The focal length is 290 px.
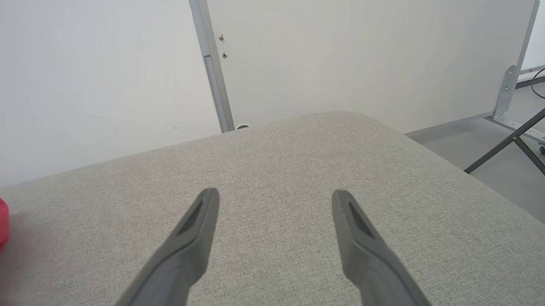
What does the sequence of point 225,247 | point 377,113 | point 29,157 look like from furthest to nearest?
point 377,113, point 29,157, point 225,247

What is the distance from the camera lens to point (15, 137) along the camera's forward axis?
57.0 centimetres

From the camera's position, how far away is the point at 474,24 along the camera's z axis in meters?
0.821

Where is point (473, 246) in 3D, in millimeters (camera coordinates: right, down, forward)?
(170, 79, 240)

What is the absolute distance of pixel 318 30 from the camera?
0.708 meters

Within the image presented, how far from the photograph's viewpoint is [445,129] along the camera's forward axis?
1118mm

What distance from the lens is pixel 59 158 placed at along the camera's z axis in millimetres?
616

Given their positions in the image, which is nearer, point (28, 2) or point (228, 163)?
point (228, 163)

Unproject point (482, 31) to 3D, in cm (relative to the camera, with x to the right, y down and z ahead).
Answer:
(63.3, -36.7, 83.9)

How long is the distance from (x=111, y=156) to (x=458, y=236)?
0.665 metres

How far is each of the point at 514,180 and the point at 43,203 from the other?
109.5 cm

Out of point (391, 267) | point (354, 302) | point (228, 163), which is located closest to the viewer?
point (391, 267)

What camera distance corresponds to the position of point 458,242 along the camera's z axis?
24.4 centimetres

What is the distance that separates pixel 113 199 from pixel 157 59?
1.157ft

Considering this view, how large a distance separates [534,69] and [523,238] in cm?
153.6

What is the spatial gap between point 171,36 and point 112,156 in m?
0.302

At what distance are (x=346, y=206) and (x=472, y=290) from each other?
0.184m

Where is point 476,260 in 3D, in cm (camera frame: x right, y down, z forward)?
(16.4, 8.7, 22.8)

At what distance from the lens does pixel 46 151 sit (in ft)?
1.974

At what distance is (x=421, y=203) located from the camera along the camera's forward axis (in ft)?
0.946

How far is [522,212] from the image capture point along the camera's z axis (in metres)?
0.271
